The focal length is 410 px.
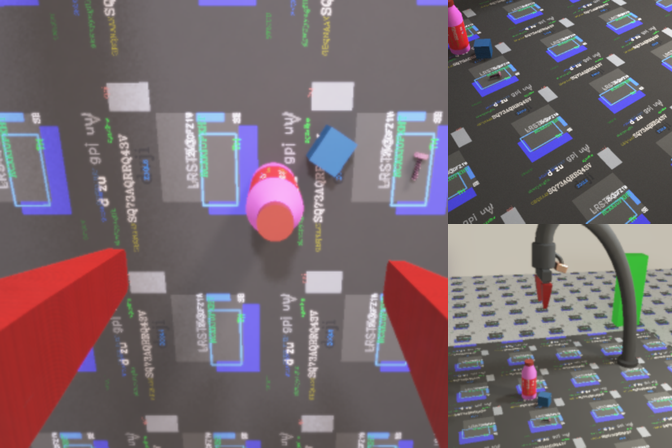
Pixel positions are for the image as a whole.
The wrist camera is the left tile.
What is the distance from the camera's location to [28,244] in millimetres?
506

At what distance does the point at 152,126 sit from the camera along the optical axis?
0.448m

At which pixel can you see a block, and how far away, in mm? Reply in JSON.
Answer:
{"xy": [332, 149], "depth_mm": 397}

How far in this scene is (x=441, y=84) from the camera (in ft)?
1.315

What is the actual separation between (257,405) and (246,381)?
43 millimetres

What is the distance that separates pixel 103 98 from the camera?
445 millimetres

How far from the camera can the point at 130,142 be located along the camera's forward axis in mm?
456

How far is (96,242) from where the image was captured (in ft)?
1.626

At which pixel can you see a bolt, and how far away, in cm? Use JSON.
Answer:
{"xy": [418, 164], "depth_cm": 41.9}

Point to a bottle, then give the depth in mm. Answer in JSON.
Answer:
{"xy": [274, 201], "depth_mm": 323}

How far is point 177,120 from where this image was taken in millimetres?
443

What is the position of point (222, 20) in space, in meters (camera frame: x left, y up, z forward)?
(0.000, 0.203, 0.408)

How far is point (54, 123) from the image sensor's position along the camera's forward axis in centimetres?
45.9

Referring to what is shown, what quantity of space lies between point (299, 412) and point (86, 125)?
1.469ft

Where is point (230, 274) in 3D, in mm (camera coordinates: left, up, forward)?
(-9, -61, 491)
